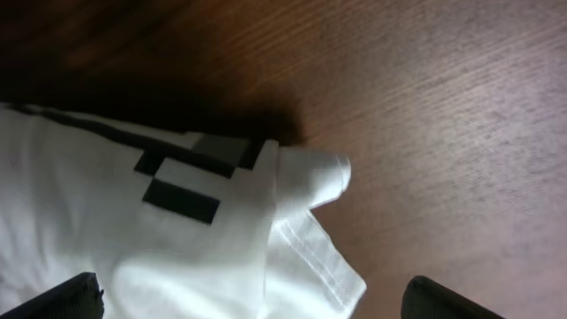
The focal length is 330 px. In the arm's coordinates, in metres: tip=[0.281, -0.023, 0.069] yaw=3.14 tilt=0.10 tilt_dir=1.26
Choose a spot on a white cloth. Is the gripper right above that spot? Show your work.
White cloth: at (45, 217)
Spot straight below the gripper: (254, 228)
Gap right in the picture ≈ -0.082 m
Gap up in the picture ≈ -0.001 m
Picture right, in the arm's axes = (cos(yaw), sin(yaw)) = (cos(3.14), sin(3.14)) = (-1.000, 0.002)
Picture up, in the arm's axes = (-sin(yaw), cos(yaw)) = (-0.002, -1.000)
Move = gap right * picture right + gap up * picture up = -0.082 * (-1.000, 0.002) + (-0.001) * (-0.002, -1.000) = (0.082, 0.001) m
New position = tip + move = (0.281, -0.023) + (0.082, 0.001) = (0.363, -0.022) m
Length of the move = sqrt(0.082^2 + 0.001^2) = 0.082 m
Lined up (within 0.02 m)? 0.082 >= 0.02, so no
